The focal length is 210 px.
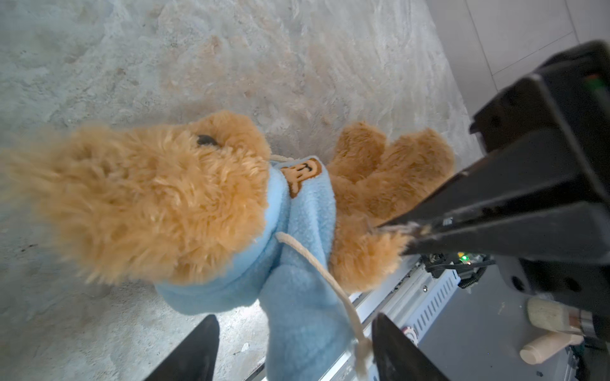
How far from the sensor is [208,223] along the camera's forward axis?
3.73 inches

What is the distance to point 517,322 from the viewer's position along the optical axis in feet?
1.593

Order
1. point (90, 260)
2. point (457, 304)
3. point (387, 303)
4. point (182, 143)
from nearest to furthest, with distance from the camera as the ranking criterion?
1. point (90, 260)
2. point (182, 143)
3. point (387, 303)
4. point (457, 304)

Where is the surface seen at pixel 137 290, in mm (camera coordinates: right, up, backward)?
(-135, -70, -184)

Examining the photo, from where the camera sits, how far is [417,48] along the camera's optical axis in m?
0.461

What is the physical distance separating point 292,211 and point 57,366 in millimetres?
207

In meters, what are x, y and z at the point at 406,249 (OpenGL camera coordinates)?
(0.055, -0.021, -0.104)

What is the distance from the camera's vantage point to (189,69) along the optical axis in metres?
0.230

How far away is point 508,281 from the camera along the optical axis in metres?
0.129

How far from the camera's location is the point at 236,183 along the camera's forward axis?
0.347 ft

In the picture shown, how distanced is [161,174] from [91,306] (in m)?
0.158

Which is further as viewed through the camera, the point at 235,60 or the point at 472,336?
the point at 472,336

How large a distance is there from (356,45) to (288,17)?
0.430ft

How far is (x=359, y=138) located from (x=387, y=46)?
1.059ft

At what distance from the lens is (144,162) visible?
90 mm

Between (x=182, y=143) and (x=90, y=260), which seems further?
(x=182, y=143)

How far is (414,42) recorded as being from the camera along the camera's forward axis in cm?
45.9

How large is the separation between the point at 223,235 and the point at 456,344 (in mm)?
473

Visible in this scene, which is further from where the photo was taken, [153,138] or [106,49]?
[106,49]

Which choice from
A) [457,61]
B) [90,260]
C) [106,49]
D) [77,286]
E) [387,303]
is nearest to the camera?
[90,260]

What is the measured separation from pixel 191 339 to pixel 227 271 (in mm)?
33

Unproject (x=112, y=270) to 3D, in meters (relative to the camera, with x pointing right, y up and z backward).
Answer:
(-0.069, -0.024, -0.081)

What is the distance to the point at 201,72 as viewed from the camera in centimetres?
23.5
